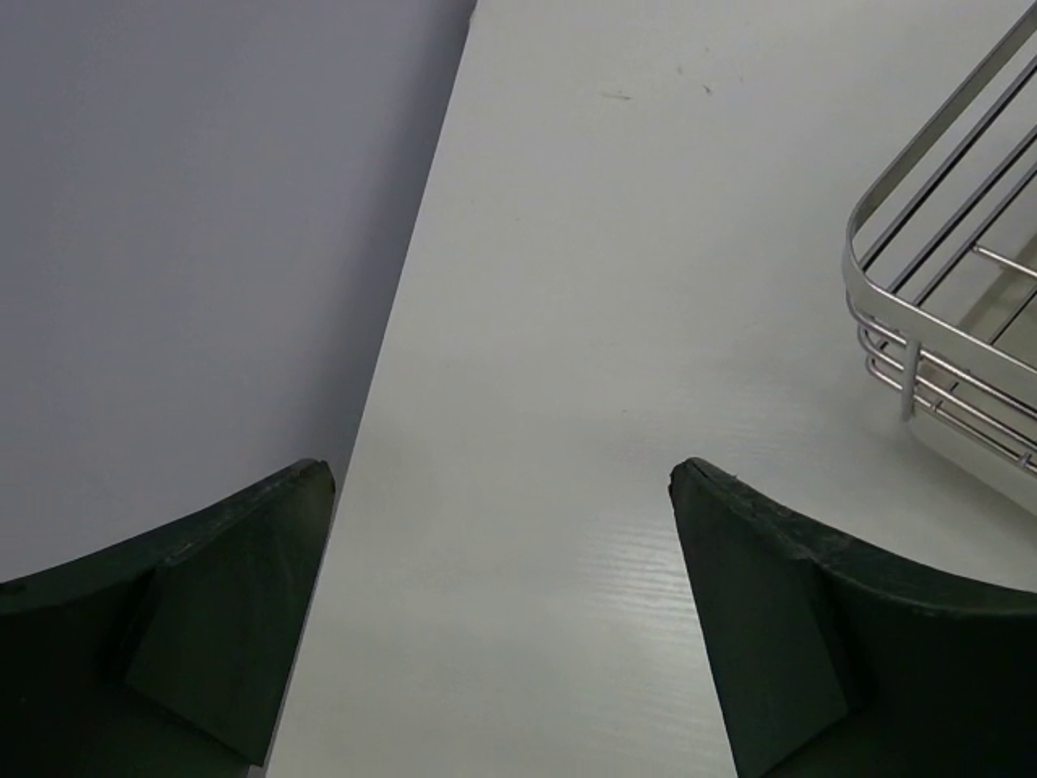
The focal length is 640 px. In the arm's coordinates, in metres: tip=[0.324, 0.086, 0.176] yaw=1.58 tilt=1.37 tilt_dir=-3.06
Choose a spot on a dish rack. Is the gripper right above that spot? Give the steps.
Dish rack: at (969, 299)
Going straight down, the gripper lands at: (639, 585)
Gap right in the image ~ 0.158 m
Gap up in the image ~ 0.109 m
Image right, in the arm's axes = (cos(yaw), sin(yaw)) = (cos(1.58), sin(1.58)) = (-0.009, 1.000)
Image up, in the arm's axes = (-sin(yaw), cos(yaw)) = (-1.000, -0.009)
Move = gap right * image right + gap up * image up = 0.158 * (-0.009, 1.000) + 0.109 * (-1.000, -0.009) = (-0.110, 0.157) m
Goal = tip + move = (0.324, 0.086) + (-0.110, 0.157) = (0.214, 0.243) m
Distance to move = sqrt((-0.110)**2 + 0.157**2) = 0.192 m
Lined up (within 0.02 m)? 0.192 >= 0.02, so no
